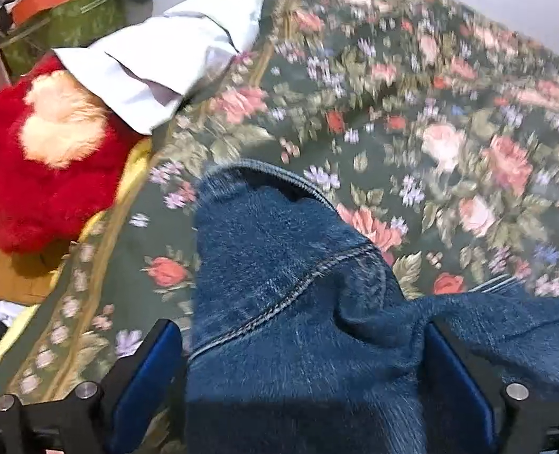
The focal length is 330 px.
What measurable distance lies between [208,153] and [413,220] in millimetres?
163

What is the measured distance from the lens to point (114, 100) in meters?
0.300

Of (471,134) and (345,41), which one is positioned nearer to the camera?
(471,134)

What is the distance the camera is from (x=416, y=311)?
102mm

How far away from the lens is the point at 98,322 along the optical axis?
0.149 m

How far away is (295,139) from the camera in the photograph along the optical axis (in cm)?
25.2

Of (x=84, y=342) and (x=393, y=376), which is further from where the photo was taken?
(x=84, y=342)

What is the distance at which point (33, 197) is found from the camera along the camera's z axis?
0.248m

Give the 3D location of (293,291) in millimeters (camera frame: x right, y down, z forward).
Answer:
(5, 21, 106)

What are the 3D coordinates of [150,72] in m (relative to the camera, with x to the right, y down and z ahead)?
(-0.157, -0.185, 0.338)

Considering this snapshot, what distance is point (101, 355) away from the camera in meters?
0.136

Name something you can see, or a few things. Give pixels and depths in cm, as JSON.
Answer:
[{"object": "white pillow", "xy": [173, 53], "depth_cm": 35.8}, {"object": "red plush toy", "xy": [45, 170], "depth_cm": 26.0}]

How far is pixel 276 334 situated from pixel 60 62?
0.407m

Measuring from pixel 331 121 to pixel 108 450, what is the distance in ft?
0.891

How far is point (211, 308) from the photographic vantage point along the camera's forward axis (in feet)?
0.379

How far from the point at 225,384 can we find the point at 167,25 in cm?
49.4

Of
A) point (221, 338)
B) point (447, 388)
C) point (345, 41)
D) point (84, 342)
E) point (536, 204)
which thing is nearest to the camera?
point (447, 388)

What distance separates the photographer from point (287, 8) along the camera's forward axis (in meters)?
0.420
